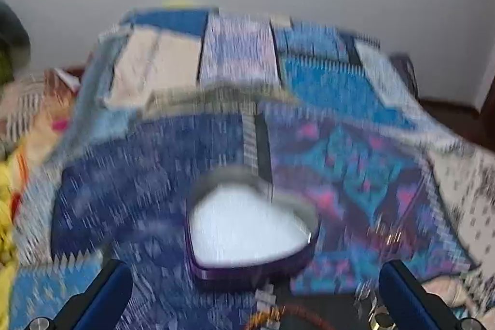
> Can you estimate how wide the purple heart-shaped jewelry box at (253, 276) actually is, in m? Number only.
0.097
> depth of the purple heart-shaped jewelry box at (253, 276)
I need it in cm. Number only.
19.1
